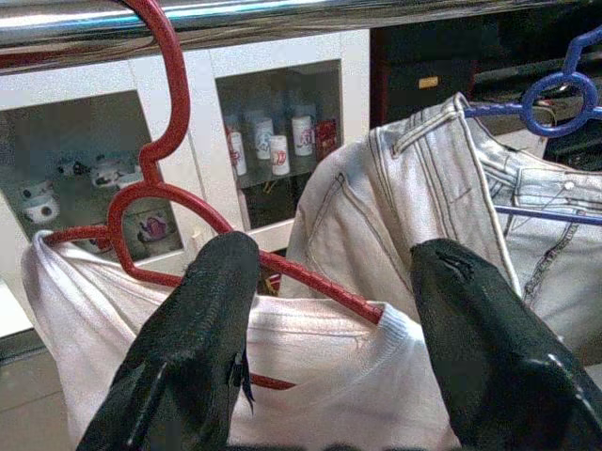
pixel [213, 296] vs pixel [315, 198] nearer: pixel [213, 296]
proximity winner pixel [340, 225] vs pixel [443, 389]: pixel [443, 389]
pixel [294, 347]–pixel [213, 296] distance: 0.104 metres
